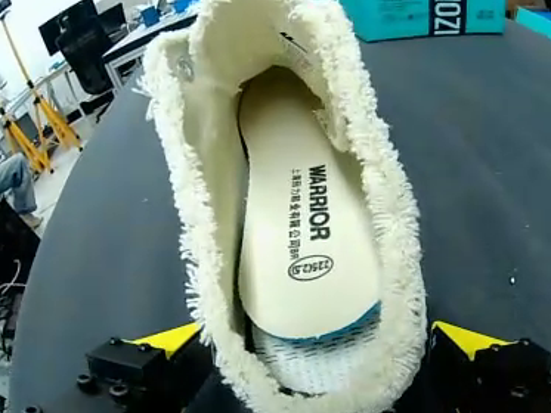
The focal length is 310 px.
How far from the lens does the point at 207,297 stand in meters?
0.074

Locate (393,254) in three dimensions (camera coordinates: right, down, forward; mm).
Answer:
(27, 11, 68)

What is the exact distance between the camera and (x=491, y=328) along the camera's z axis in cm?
9.9

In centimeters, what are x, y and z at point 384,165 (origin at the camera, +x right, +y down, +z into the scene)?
(2.8, -1.1, 7.7)

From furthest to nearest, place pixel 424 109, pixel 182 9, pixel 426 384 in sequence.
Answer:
pixel 182 9
pixel 424 109
pixel 426 384

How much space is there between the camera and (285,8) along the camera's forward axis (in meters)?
0.093

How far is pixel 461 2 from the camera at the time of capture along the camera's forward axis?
0.925ft

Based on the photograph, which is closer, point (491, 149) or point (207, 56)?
point (207, 56)

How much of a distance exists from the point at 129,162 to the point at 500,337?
294 mm

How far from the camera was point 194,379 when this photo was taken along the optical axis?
0.088 m

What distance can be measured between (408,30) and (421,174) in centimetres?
26.3

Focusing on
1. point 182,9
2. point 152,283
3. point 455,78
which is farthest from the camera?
point 182,9

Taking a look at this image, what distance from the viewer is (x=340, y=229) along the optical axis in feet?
0.323

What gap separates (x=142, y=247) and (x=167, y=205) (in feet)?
0.114

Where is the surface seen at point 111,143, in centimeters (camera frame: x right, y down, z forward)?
(-18.1, -6.7, 30.2)

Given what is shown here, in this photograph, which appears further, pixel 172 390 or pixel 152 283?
pixel 152 283

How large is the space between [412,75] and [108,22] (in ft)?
10.622

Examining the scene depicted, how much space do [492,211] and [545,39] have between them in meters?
0.442

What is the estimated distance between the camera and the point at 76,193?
0.831 feet

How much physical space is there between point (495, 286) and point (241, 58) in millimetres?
153

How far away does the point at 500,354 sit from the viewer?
57mm

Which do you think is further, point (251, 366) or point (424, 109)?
point (424, 109)

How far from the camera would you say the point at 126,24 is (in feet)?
7.758
